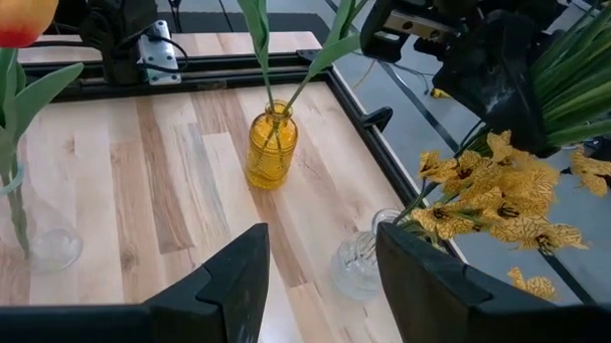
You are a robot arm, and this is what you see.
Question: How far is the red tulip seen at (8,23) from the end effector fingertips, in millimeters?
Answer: About 172mm.

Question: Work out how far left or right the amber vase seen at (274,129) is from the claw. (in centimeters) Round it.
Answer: 4cm left.

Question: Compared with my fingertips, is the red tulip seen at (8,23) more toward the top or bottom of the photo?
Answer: Top.

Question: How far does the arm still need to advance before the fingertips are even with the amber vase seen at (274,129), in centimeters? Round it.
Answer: About 32cm.

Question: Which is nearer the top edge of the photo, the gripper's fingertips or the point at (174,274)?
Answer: The gripper's fingertips.

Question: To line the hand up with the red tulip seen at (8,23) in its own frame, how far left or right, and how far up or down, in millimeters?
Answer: 141mm left; 72mm up.

